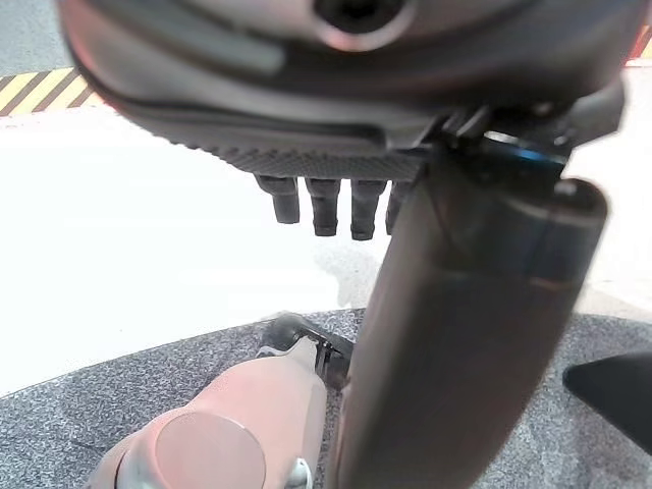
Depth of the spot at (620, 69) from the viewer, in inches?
About 2.8 inches.
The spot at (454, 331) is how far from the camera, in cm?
About 6.5 centimeters.
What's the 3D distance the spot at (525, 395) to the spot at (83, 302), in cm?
About 61.0 centimeters.
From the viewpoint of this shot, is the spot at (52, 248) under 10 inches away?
No.
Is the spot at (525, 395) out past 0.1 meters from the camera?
No.
